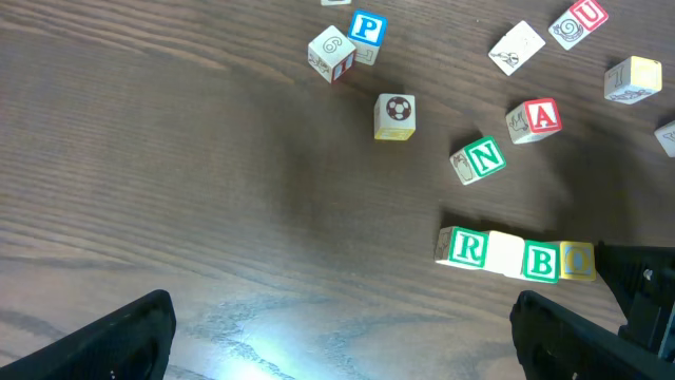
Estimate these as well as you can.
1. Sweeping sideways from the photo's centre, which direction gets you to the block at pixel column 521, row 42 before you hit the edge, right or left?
Right
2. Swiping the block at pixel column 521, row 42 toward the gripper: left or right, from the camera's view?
Left
